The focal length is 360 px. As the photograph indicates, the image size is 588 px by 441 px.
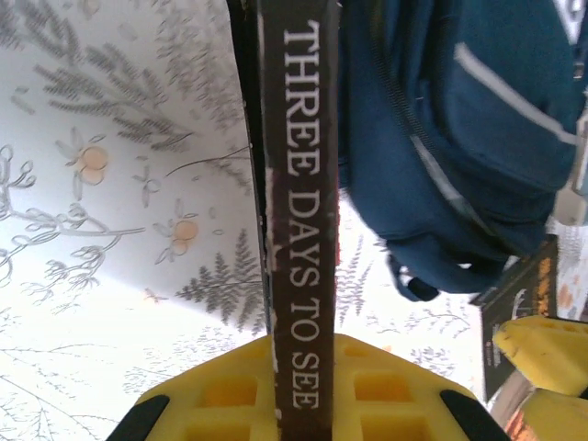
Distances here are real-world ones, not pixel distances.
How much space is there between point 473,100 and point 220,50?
162mm

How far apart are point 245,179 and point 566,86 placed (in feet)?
1.101

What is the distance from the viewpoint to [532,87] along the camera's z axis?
0.956 feet

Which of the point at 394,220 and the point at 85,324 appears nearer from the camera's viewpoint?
the point at 85,324

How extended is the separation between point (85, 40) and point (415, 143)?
17.8cm

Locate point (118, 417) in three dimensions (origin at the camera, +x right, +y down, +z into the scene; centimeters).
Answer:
(-9.8, 10.8, 19.5)

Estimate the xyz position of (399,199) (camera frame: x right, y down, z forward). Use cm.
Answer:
(6.7, -1.4, 23.3)

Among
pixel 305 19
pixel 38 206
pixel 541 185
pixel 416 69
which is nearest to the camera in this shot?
pixel 305 19

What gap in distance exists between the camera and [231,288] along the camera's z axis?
22.3 centimetres

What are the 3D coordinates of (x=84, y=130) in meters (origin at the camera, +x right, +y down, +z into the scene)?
(-0.098, -0.042, 0.163)

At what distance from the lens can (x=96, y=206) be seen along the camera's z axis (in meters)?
0.171

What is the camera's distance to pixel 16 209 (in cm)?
15.4

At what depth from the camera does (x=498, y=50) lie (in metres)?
0.247

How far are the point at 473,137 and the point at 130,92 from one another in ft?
0.684

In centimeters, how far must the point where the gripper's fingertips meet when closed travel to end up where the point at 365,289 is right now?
21.2

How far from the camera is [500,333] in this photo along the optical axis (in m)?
0.231

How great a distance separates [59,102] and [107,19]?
0.044 metres

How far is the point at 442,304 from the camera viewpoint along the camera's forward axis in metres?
0.374

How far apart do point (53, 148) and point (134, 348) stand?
0.110 m

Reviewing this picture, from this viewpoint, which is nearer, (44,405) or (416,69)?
(44,405)

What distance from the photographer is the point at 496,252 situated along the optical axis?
0.856ft

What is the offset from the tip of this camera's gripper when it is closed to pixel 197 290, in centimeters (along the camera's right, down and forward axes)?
(-6.0, 0.7, 11.6)

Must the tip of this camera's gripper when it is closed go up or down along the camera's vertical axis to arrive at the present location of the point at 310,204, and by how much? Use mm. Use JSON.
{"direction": "up", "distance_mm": 36}

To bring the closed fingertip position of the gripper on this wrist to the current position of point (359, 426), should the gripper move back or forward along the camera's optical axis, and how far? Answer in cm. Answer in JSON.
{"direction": "back", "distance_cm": 3.9}

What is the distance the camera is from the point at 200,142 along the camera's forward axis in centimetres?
19.6

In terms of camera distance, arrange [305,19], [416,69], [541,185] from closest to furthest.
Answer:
[305,19]
[416,69]
[541,185]

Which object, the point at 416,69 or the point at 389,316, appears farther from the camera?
the point at 389,316
